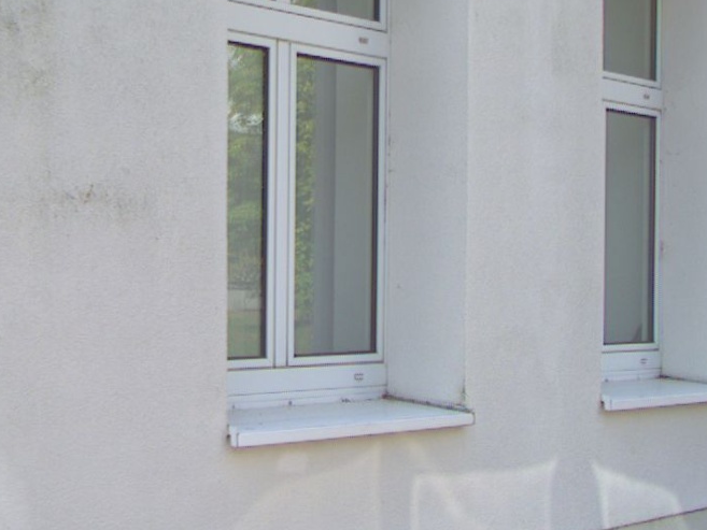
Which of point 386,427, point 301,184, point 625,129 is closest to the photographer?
point 301,184

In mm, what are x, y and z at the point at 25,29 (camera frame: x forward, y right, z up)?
(2750, -877, 611)

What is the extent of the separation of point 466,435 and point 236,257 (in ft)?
4.06

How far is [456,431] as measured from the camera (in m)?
3.99

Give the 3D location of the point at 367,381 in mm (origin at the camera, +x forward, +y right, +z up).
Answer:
(3696, 39, -384)

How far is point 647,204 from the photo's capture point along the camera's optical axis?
4.92 m

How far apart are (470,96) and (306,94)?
185 centimetres

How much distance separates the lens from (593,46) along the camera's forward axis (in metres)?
4.66

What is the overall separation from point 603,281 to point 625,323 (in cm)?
24

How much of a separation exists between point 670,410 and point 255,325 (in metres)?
2.46

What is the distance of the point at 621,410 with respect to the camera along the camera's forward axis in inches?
190

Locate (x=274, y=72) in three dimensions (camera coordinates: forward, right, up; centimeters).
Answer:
(340, -26, 59)

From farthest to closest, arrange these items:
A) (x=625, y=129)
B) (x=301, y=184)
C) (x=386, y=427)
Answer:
(x=625, y=129) → (x=386, y=427) → (x=301, y=184)

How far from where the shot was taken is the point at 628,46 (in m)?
4.81

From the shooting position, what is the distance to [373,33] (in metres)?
3.71

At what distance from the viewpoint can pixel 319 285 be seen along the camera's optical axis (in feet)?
11.6

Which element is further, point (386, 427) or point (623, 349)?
point (623, 349)

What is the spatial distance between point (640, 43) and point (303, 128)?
2.02m

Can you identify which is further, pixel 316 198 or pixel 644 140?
pixel 644 140

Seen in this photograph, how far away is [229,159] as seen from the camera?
328cm

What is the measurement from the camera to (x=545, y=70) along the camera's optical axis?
472 centimetres

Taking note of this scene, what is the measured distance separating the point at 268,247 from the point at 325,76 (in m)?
0.60
